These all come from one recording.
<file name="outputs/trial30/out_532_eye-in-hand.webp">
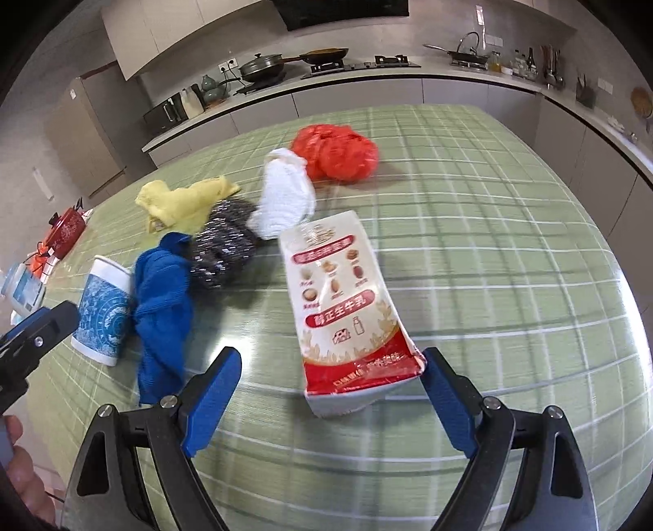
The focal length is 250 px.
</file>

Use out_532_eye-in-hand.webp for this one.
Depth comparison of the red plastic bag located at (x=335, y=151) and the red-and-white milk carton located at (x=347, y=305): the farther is the red plastic bag.
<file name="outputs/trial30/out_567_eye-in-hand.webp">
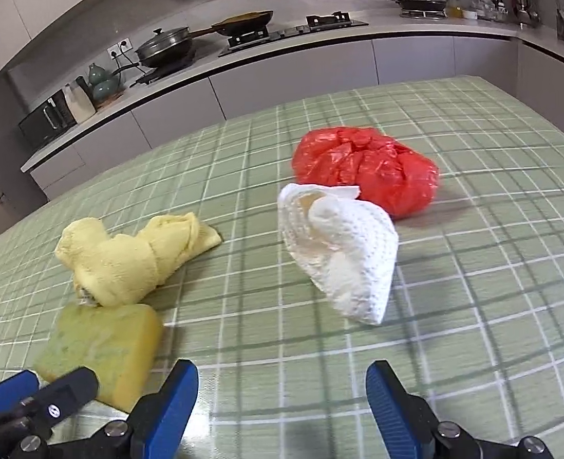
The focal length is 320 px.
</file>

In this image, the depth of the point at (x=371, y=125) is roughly 12.1 inches.
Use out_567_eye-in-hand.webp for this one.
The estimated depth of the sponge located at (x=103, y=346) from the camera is 6.2 inches.
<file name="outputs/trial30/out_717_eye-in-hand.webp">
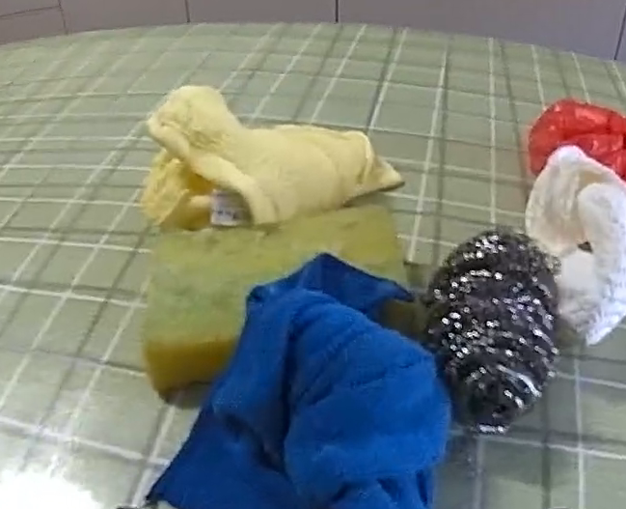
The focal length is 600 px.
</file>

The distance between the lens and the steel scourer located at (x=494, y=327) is 7.0 inches.
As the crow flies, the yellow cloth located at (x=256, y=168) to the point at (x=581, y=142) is 6.3 inches.
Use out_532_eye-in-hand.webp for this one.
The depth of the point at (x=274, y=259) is 7.2 inches.
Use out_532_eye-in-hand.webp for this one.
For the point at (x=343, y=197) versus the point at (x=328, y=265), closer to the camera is the point at (x=328, y=265).
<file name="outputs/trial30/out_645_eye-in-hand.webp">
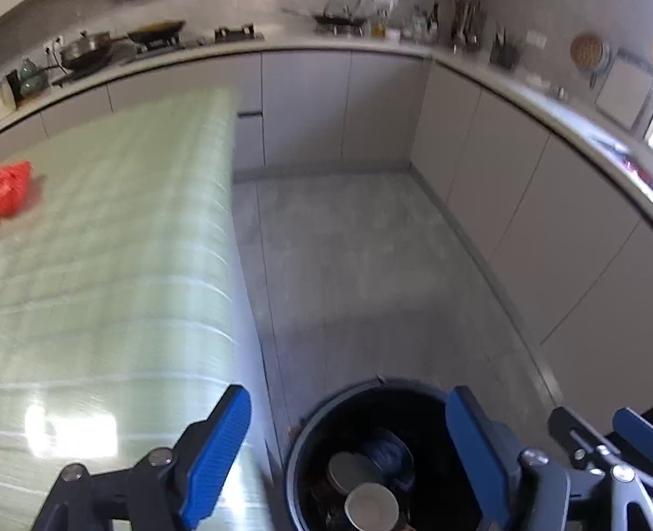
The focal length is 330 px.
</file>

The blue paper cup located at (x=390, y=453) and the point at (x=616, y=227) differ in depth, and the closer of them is the blue paper cup located at (x=390, y=453).
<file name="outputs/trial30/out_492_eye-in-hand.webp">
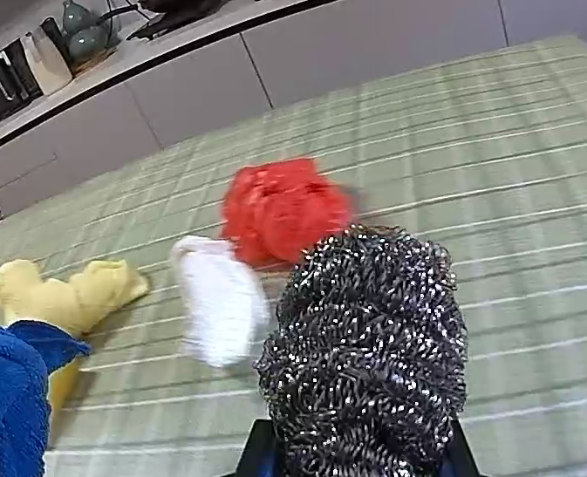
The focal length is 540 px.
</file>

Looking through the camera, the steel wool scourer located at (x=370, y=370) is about 3.9 inches away.
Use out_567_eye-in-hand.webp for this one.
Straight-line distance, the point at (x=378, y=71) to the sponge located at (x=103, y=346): 60.3 inches.
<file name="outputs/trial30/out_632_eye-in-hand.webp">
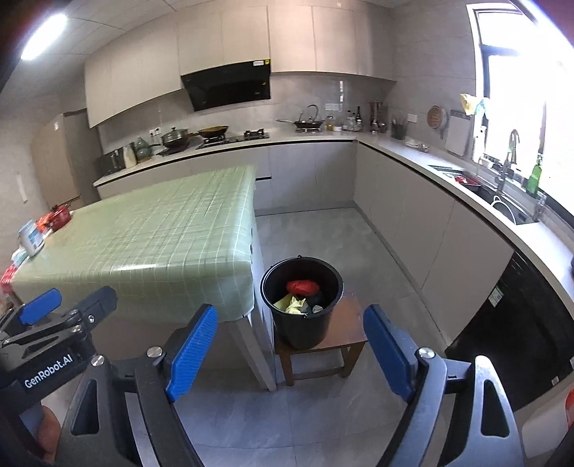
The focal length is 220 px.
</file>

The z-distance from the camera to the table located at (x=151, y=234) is 20.7 inches.
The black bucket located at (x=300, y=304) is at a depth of 26.7 inches.
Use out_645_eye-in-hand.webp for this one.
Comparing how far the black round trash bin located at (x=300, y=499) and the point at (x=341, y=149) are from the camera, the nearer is the black round trash bin located at (x=300, y=499).
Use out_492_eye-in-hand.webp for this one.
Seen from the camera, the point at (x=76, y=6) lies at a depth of 76.6 inches.
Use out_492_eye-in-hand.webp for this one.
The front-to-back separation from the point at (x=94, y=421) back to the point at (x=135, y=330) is 2.2 inches.
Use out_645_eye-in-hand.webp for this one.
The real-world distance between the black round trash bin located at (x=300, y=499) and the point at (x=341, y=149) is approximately 69.2 inches.
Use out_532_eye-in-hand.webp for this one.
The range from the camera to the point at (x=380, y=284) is 4.5 inches.
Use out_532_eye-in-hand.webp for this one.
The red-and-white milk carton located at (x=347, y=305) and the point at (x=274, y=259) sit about 3.6 inches from each other.
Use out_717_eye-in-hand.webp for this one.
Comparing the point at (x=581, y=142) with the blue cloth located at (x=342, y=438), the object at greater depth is the point at (x=581, y=142).
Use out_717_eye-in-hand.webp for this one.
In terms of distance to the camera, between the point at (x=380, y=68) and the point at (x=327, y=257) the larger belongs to the point at (x=380, y=68).
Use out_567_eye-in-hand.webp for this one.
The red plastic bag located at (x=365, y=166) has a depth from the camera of 7.5 inches.
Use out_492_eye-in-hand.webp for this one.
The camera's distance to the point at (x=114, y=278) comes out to 14.6 inches.
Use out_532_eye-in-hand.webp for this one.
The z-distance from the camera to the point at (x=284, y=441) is 4.2 inches.
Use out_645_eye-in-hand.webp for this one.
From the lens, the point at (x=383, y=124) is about 67.1 inches away.
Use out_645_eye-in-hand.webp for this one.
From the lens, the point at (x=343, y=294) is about 50.8 inches away.
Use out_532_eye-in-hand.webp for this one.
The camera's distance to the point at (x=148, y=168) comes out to 62.0 inches.
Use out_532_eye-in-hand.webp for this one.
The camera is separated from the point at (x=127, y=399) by 5.3 inches.
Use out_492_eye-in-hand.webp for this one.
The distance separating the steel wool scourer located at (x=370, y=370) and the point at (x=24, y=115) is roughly 80.1 inches.
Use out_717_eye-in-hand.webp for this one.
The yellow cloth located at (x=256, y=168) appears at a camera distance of 9.5 inches.
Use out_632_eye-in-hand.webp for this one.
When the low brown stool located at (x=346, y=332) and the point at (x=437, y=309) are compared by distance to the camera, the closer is the low brown stool located at (x=346, y=332).
